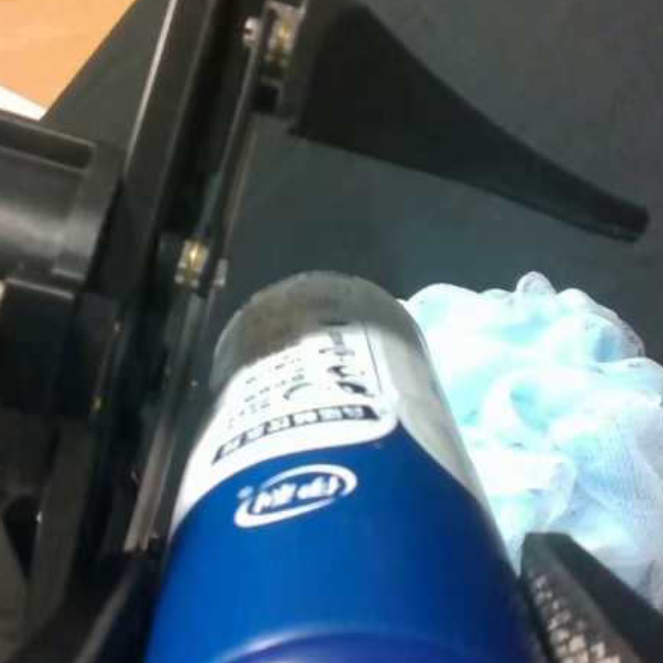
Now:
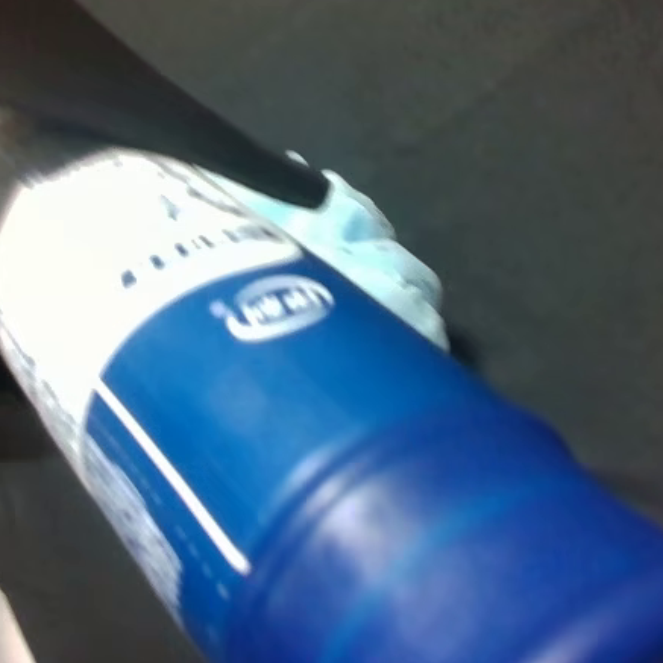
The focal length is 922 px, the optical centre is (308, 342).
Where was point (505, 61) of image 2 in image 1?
out of view
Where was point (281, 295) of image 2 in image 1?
moved
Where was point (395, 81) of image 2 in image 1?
[631, 192]
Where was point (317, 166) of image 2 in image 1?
[552, 281]
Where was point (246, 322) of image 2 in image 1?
moved
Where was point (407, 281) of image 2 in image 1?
out of view
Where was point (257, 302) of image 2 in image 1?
moved
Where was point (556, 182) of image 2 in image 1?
out of view
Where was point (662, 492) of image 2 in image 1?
out of view
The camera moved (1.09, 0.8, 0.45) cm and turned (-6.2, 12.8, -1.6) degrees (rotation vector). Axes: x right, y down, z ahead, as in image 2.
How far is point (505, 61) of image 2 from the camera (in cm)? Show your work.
Match in image 1: out of view, so can't triangulate
Depth by eye ≈ 35.1 cm
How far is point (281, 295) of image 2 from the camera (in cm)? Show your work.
Match in image 1: it moved, so can't triangulate
Depth by eye ≈ 11.5 cm
